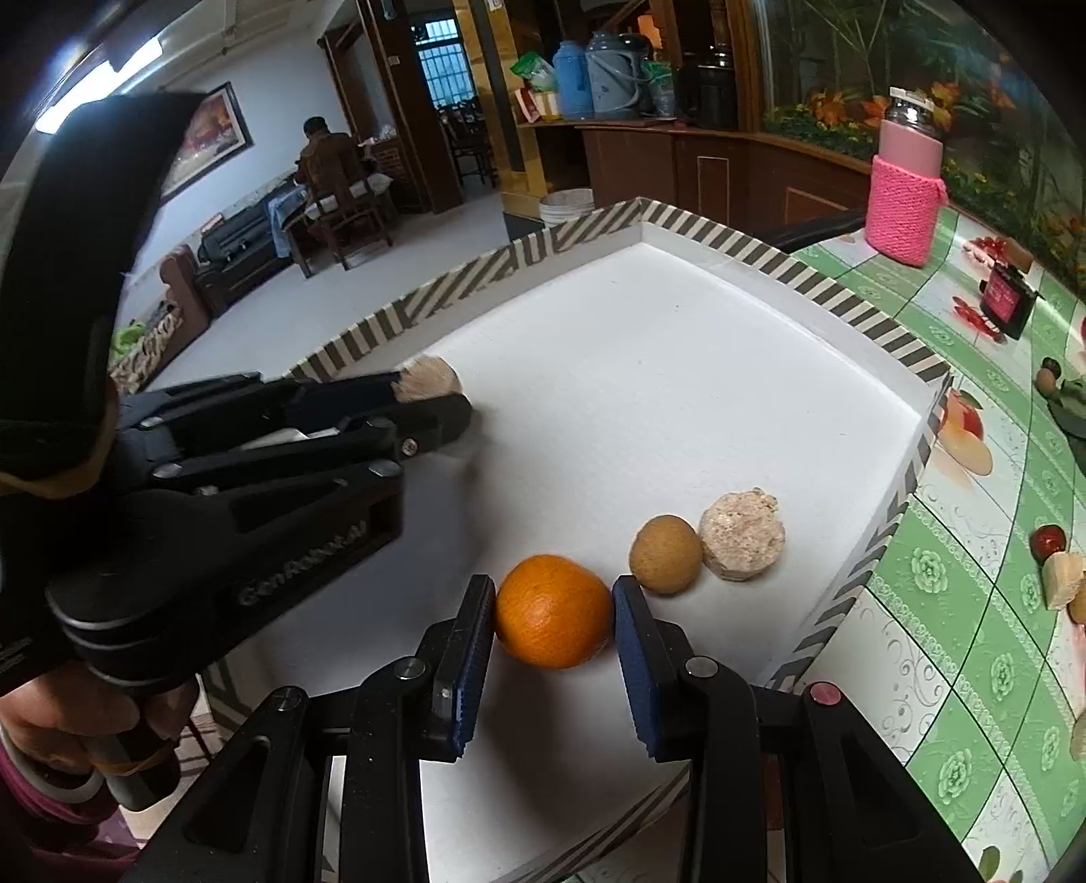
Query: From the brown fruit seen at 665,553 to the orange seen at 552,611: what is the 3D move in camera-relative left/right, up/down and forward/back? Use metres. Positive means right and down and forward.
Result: -0.034, +0.012, -0.017
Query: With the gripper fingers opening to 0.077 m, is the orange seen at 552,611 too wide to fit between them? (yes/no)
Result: No
